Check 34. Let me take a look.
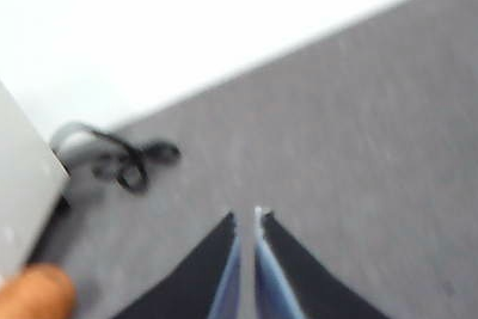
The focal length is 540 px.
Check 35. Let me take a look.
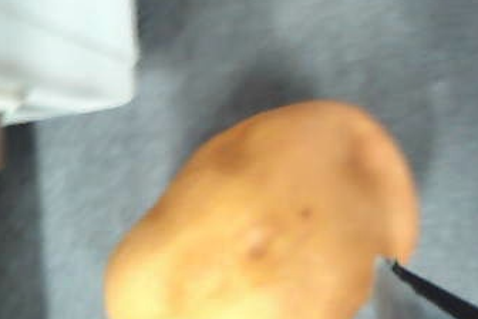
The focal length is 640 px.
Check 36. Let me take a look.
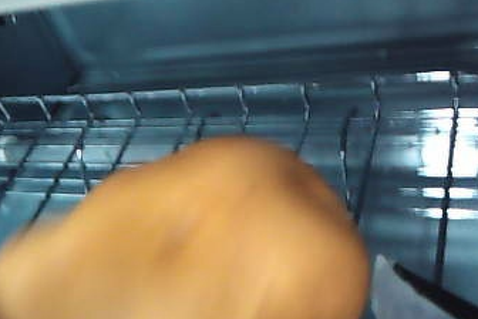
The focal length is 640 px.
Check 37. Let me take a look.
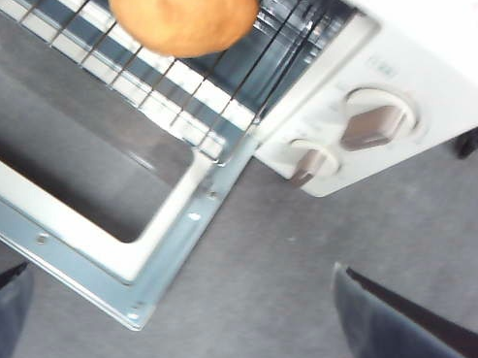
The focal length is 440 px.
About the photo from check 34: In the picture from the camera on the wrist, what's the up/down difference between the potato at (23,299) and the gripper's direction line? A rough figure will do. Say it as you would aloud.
Down nine inches
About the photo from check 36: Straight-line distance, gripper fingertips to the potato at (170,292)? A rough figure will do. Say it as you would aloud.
One inch
